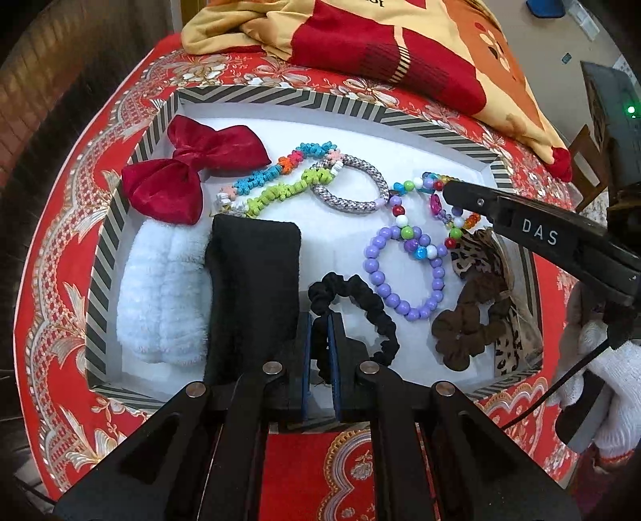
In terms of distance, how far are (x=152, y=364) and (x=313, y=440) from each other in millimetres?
110

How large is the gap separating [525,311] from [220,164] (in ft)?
0.845

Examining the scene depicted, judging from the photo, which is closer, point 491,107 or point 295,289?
point 295,289

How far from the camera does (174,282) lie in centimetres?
10.6

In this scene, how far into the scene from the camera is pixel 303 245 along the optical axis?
0.160 metres

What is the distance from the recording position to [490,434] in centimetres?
4.3

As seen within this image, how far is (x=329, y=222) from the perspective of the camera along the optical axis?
16.9 centimetres

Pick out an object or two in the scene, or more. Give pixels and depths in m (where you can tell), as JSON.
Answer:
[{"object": "black scrunchie", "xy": [361, 305], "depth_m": 0.150}, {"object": "red bow", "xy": [188, 172], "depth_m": 0.125}, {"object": "striped-rim white tray", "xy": [281, 100], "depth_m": 0.170}, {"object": "brown scrunchie", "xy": [469, 325], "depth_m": 0.143}, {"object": "grey rope ring", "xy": [353, 184]}, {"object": "black headband", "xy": [252, 281], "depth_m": 0.112}]

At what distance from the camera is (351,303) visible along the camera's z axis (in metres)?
0.154

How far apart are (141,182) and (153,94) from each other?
177 mm

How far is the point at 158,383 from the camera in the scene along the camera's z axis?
0.379ft

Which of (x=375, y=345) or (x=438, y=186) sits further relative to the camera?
(x=438, y=186)

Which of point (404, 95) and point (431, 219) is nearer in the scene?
point (431, 219)

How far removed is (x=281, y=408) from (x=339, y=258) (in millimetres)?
111

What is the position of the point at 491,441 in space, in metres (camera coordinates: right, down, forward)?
(0.047, 0.049, 0.041)

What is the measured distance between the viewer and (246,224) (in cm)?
12.2

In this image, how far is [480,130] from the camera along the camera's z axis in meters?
0.272

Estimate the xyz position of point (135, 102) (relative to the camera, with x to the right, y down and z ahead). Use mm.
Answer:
(-204, -179, 176)
